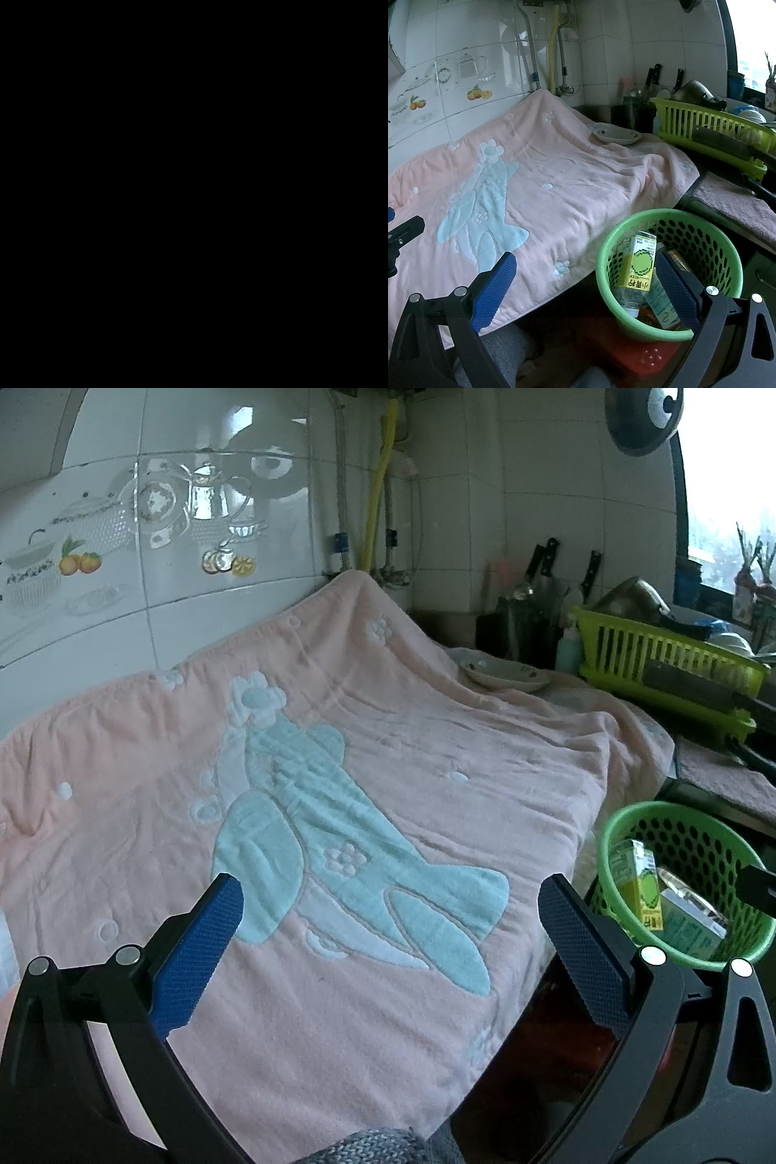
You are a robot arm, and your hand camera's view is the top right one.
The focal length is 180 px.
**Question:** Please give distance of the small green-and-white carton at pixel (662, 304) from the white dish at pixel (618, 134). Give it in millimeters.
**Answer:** 603 millimeters.

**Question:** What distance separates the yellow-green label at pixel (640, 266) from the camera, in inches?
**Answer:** 11.7 inches.

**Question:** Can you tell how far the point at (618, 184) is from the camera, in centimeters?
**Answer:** 39.8 centimeters.

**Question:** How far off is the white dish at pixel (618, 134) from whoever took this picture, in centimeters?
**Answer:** 68.3 centimeters.

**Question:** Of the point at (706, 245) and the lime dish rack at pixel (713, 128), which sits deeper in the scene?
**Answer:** The lime dish rack at pixel (713, 128).

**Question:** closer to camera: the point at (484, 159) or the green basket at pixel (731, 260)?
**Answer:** The green basket at pixel (731, 260).

